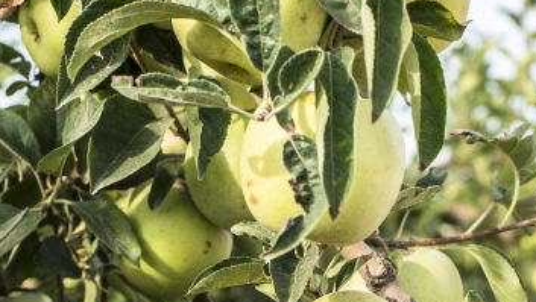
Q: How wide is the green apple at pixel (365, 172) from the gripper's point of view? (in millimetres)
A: 71 mm
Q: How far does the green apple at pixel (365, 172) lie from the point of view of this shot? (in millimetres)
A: 811 mm
